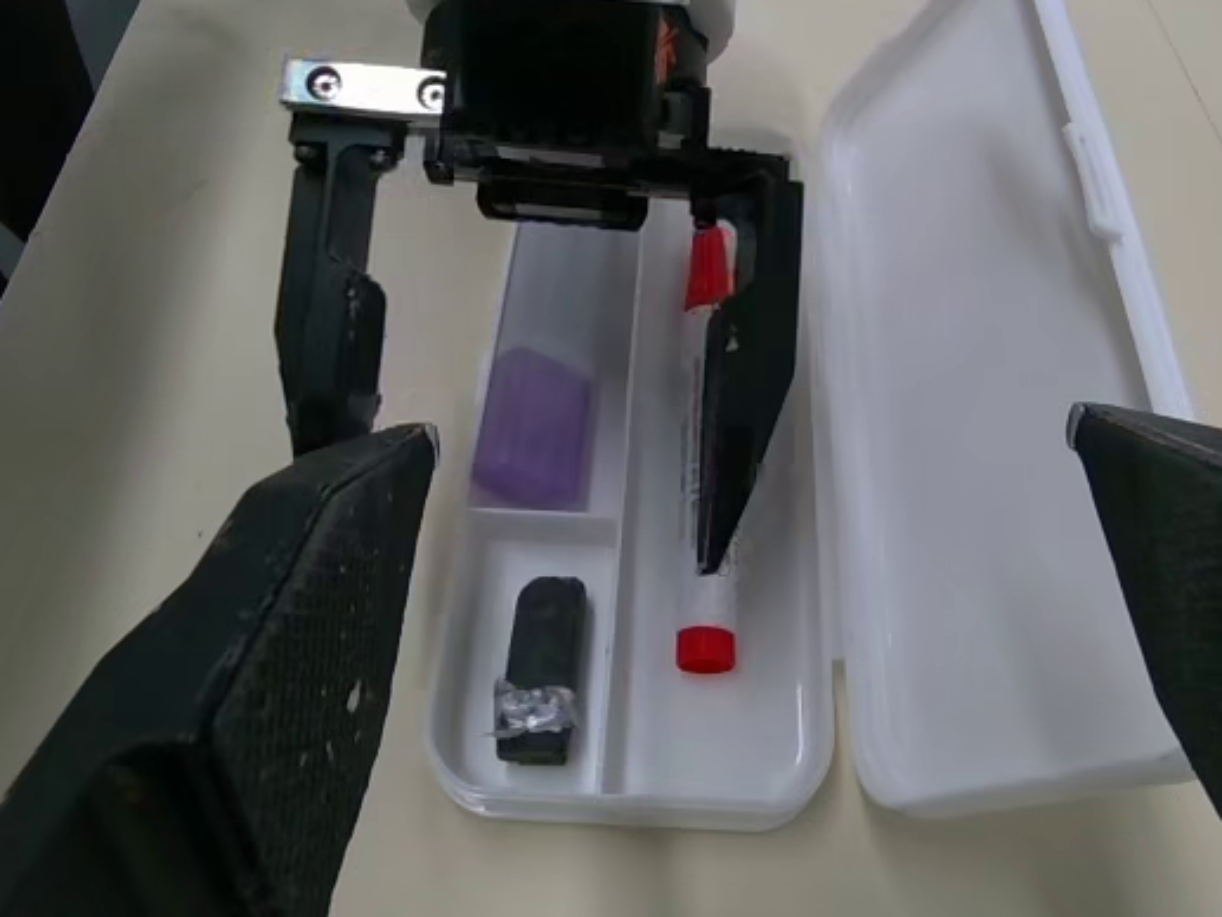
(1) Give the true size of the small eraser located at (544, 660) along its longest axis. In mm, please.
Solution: 41 millimeters
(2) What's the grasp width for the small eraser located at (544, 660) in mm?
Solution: 16 millimeters
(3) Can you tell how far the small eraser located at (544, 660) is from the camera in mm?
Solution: 206 millimeters
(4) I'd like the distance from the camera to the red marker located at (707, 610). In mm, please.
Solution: 214 millimeters
